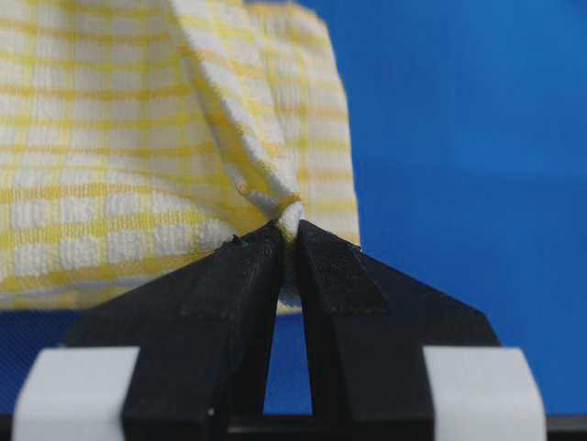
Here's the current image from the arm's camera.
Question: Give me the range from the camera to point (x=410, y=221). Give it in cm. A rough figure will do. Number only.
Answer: 25

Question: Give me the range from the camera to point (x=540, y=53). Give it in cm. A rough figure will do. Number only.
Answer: 30

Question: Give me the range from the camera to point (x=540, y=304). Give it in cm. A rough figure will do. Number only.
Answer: 25

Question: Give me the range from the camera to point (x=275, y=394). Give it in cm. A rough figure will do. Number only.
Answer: 21

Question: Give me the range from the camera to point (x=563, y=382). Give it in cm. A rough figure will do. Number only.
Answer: 24

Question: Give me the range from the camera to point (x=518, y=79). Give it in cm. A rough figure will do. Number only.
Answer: 29

